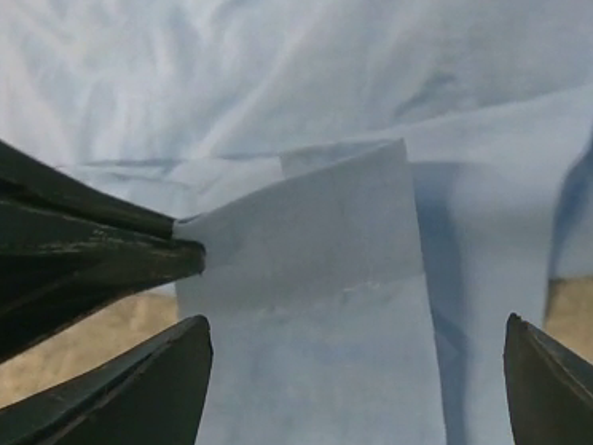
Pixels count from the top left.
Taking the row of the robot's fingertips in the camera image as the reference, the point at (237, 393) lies below it.
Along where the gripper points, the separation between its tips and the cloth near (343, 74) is 20.1 centimetres.
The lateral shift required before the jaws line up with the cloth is 1.3 centimetres left.
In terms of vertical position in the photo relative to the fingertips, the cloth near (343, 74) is further up.
